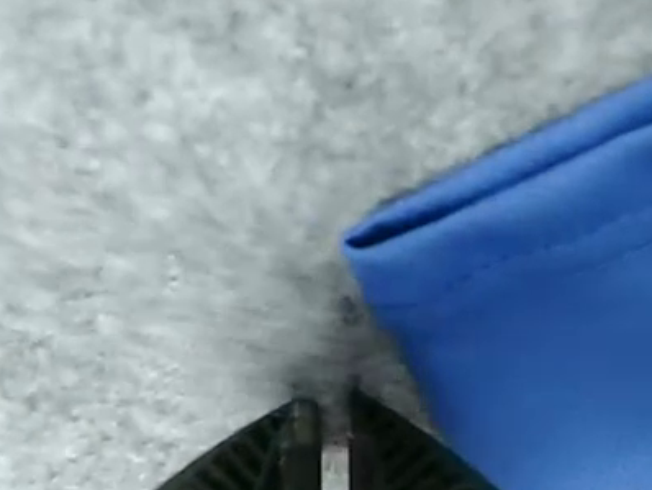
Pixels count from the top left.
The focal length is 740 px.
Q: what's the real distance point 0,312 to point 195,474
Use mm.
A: 36 mm.
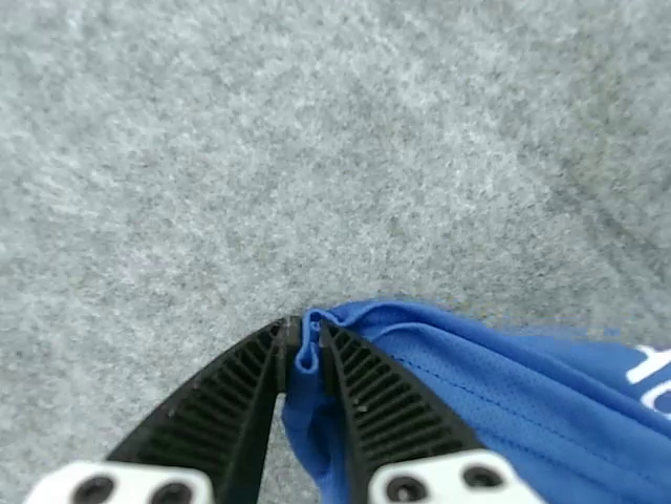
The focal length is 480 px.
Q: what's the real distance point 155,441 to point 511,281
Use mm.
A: 90 mm.
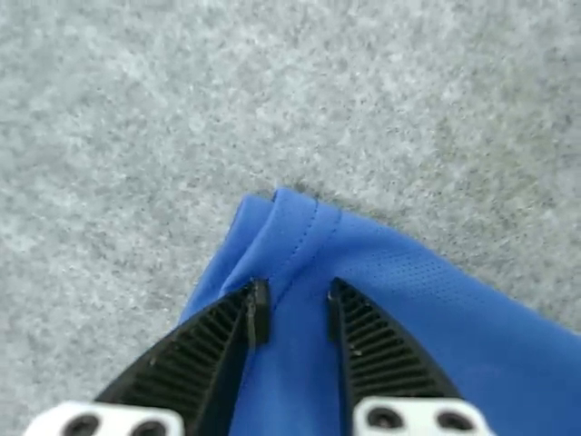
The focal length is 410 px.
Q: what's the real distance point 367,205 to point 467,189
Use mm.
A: 31 mm.
